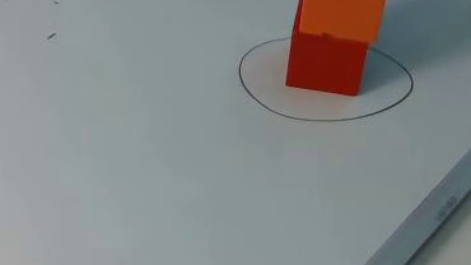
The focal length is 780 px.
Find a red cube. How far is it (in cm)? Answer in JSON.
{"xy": [325, 63], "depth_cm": 51.4}
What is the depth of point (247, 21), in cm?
59.1
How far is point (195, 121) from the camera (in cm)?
52.3
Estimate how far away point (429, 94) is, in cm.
53.7
